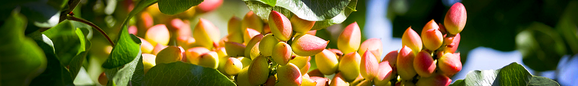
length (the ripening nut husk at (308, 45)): 2.1 centimeters.
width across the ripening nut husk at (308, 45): 1.2 centimeters.
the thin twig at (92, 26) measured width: 0.2 centimeters.
